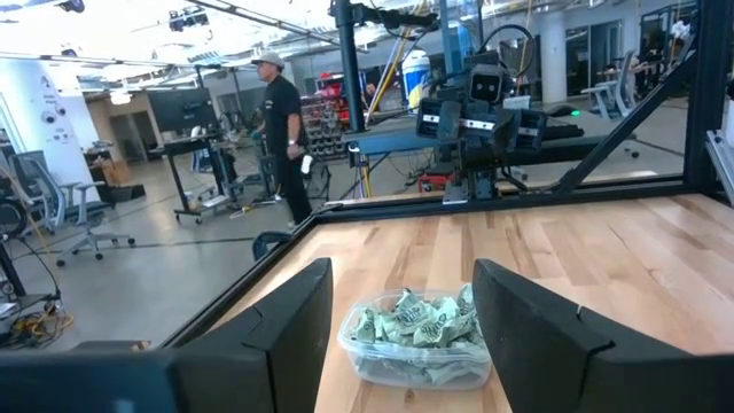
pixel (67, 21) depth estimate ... 11.9ft
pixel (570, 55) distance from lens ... 10.0ft
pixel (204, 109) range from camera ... 11.3ft
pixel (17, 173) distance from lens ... 10.7ft
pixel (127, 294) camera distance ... 7.5ft
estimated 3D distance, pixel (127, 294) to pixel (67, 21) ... 10.2ft
